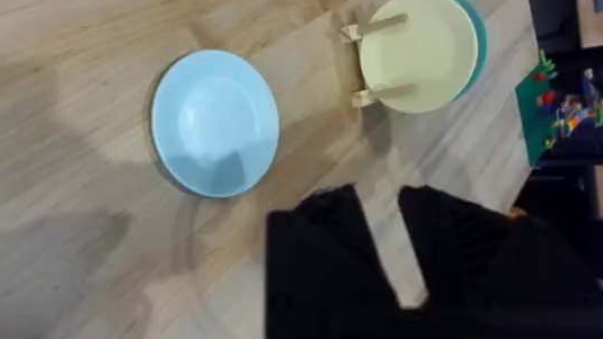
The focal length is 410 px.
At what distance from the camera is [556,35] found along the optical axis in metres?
1.61

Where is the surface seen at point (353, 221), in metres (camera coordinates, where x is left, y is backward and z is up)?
(-0.021, -0.166, -0.021)

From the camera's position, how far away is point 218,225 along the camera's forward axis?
32.6 cm

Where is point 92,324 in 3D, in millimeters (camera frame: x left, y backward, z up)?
(135, -261, -101)

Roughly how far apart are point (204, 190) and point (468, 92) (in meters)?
0.47

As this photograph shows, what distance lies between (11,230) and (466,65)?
14.70 inches

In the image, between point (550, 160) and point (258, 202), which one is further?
point (550, 160)

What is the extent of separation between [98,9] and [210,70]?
85 millimetres

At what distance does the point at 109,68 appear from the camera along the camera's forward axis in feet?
0.88

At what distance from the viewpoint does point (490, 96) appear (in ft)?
2.21

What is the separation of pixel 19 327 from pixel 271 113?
23.0 cm

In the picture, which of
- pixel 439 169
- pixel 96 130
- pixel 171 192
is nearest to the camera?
pixel 96 130

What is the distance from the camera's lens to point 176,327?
0.989ft

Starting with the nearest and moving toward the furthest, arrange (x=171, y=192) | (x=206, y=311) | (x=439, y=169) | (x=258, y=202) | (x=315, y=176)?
1. (x=171, y=192)
2. (x=206, y=311)
3. (x=258, y=202)
4. (x=315, y=176)
5. (x=439, y=169)

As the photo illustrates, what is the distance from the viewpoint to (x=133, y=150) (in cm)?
27.9

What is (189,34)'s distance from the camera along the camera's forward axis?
30.9 centimetres

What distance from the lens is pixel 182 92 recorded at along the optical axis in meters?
0.30

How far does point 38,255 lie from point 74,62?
0.12 meters

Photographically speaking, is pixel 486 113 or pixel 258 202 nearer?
pixel 258 202

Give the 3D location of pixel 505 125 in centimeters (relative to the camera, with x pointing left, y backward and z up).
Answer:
(-34.7, -71.5, 7.5)

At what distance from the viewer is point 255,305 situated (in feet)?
1.16

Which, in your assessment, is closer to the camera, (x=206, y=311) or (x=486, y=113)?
(x=206, y=311)

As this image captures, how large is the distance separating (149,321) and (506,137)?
65.0cm
